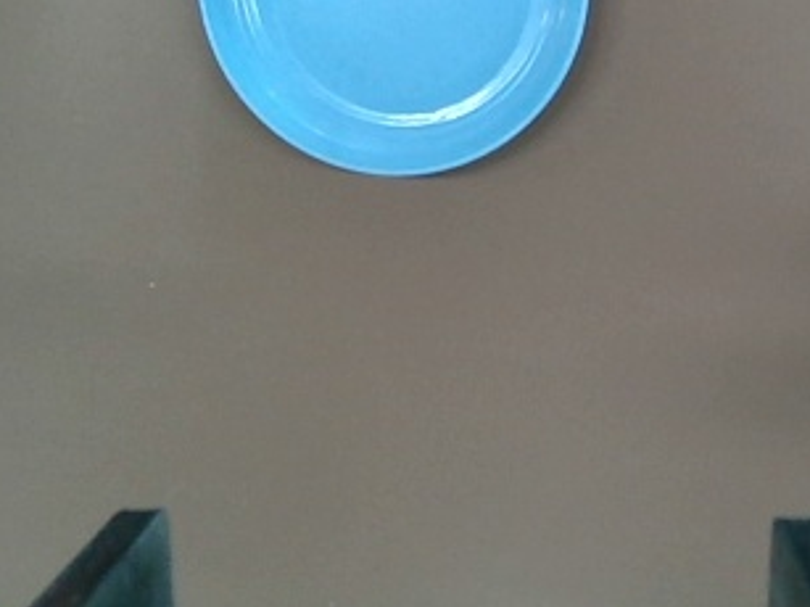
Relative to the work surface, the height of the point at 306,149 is 0.7 inches.
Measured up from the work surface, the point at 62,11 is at 0.0 inches.
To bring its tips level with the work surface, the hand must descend 15.6 inches.
